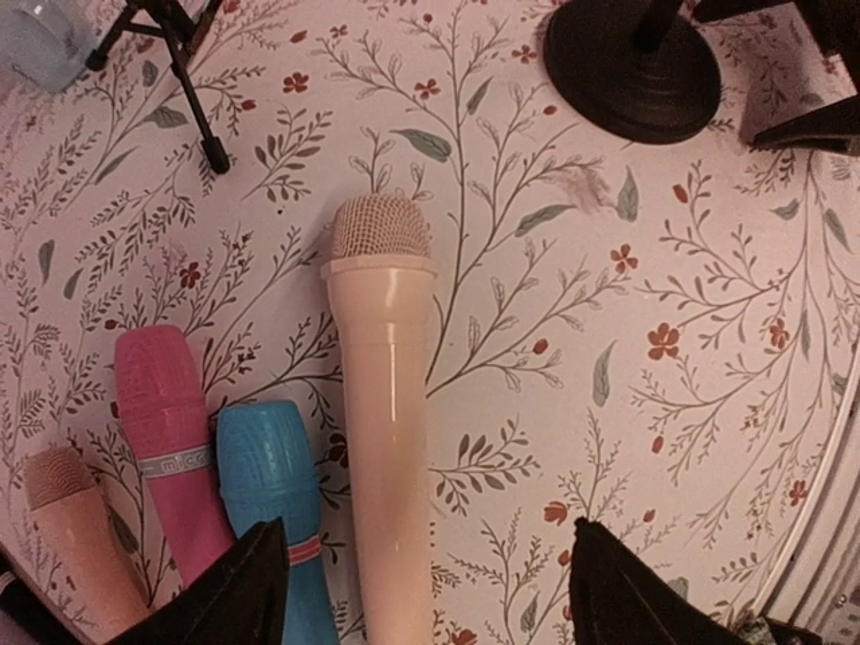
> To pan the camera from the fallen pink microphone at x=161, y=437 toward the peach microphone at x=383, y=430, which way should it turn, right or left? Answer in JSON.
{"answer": "right"}
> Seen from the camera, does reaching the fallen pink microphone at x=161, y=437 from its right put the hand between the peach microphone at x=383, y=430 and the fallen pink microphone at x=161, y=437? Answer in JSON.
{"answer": "yes"}
